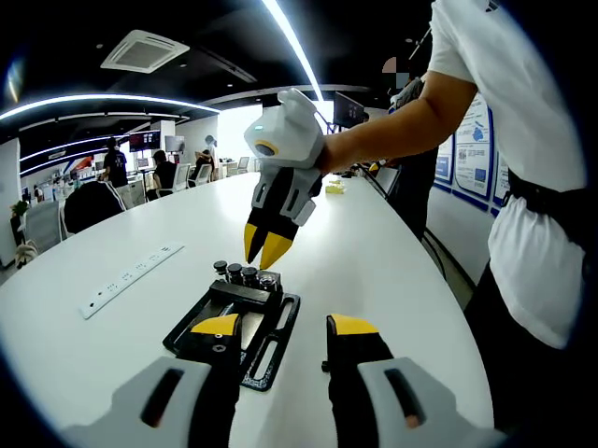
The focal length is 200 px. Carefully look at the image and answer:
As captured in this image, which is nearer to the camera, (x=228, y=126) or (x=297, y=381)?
(x=297, y=381)

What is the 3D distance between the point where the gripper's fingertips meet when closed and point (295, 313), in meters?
0.14

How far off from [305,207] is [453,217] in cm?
250.0

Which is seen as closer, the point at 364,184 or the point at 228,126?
the point at 364,184

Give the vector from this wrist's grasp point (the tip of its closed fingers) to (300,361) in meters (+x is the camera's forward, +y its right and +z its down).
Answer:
(0.062, 0.005, 0.085)

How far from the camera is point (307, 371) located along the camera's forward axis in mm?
165

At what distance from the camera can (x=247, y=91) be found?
4.09m

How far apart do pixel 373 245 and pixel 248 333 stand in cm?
35.6

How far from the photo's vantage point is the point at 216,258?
0.38 m

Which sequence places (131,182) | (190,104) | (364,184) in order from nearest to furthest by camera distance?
(364,184) < (131,182) < (190,104)

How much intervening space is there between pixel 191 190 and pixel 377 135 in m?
1.14

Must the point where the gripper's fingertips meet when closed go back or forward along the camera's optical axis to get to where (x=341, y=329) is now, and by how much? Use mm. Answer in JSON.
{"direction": "back", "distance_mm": 26}

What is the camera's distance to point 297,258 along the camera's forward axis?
1.274ft

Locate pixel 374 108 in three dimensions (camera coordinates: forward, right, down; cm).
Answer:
(399.0, 203.9, -297.7)

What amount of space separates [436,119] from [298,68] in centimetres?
449.9

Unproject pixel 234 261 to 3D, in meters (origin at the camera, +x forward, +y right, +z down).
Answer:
(0.370, -0.114, 0.066)

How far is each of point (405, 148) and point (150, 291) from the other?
0.46m

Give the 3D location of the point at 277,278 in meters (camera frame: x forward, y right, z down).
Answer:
(0.254, -0.020, 0.067)

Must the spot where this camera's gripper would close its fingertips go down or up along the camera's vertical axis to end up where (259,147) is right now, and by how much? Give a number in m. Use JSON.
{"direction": "up", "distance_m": 0.147}

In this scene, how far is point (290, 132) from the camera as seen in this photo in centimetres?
18.2

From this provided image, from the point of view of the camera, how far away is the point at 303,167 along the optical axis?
22.0 centimetres

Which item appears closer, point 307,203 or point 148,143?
point 307,203

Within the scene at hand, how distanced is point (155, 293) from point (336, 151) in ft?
1.15

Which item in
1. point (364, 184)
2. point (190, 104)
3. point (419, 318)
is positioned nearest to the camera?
point (419, 318)

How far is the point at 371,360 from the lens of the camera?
0.201ft

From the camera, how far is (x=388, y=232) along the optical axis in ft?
1.69

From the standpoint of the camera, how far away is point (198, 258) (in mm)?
374
